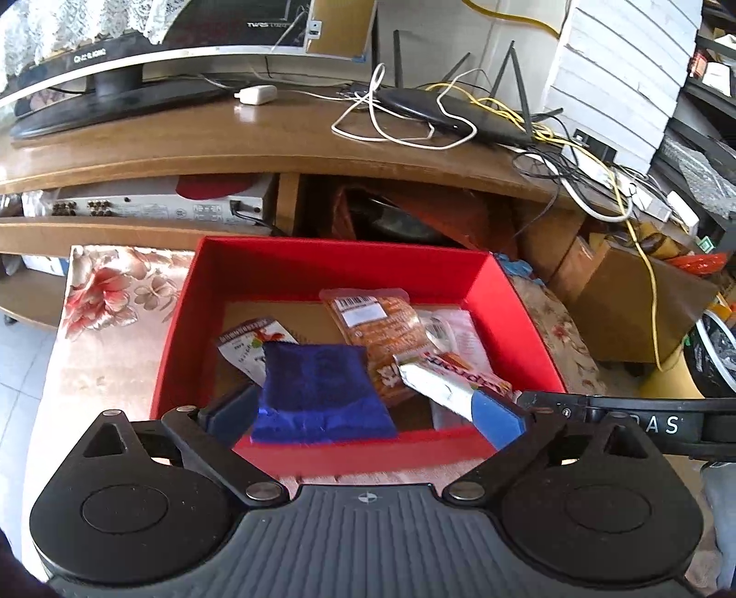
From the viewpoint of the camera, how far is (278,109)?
39.7 cm

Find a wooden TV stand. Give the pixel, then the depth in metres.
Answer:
(276, 147), 0.292 metres

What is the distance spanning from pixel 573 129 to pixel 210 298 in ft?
2.516

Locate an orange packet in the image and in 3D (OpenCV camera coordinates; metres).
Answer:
[377,327], at (0.009, 0.015, 0.291)

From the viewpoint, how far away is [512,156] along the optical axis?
1.351ft

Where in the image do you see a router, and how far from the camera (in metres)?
(431,104), 0.427 metres

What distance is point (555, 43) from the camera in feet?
1.581

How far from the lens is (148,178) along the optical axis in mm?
339

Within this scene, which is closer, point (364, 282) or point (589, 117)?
point (364, 282)

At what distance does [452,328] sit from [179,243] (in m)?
0.288

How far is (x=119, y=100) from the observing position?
37.9 centimetres

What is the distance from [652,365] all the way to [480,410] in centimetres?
87.6

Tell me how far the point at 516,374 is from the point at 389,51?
601mm

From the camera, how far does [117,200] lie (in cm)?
31.9

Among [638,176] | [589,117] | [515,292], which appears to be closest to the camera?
[515,292]

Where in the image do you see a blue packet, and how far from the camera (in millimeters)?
[318, 391], 199 millimeters

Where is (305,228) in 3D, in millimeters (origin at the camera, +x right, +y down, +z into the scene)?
(-76, -99, 409)

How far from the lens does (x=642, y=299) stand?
422 millimetres

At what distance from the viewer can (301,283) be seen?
1.055 feet

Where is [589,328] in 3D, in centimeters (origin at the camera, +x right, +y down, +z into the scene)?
(35.6, 3.0, 47.0)

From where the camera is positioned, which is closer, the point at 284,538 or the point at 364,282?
the point at 284,538

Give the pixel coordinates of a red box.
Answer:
(295, 262)
